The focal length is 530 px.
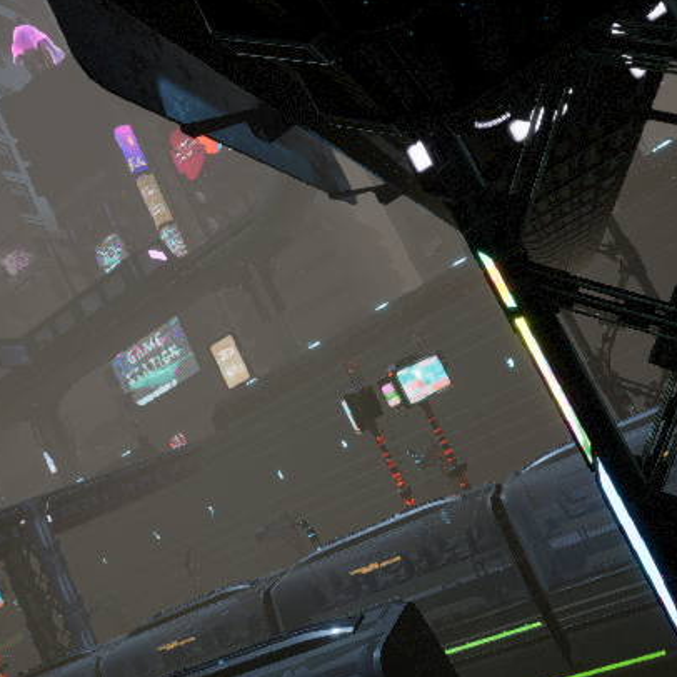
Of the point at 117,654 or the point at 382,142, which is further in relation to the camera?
the point at 117,654

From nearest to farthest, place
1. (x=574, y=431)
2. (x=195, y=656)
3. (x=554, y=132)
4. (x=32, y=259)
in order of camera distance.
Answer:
1. (x=574, y=431)
2. (x=554, y=132)
3. (x=195, y=656)
4. (x=32, y=259)

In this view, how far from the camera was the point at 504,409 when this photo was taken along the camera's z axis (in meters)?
30.9

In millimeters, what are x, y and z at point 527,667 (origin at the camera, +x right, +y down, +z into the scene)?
(5109, 8805, 13893)

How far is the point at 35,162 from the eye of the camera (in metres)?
60.9

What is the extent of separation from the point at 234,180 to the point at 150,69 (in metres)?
46.3

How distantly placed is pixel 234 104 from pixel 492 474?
2767cm

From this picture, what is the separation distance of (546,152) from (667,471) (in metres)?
3.48

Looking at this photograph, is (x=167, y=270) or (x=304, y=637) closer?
(x=304, y=637)

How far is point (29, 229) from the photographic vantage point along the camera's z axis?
69.4m

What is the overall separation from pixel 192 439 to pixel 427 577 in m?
42.5

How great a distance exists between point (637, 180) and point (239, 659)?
29.0 m

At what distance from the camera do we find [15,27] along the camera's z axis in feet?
267

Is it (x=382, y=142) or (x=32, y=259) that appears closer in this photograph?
(x=382, y=142)

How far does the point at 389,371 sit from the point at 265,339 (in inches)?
1206

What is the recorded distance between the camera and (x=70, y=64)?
58017 millimetres

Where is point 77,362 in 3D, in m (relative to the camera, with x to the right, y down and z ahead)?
(-21.82, 2.00, 47.62)

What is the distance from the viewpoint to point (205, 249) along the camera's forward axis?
129 feet

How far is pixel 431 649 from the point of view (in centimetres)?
1007

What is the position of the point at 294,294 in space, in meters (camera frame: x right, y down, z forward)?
(-3.74, -4.02, 48.49)

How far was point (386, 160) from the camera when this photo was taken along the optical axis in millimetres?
9143

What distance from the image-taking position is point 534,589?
554 inches

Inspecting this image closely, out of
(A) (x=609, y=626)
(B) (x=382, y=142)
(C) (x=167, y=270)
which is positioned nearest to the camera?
(B) (x=382, y=142)
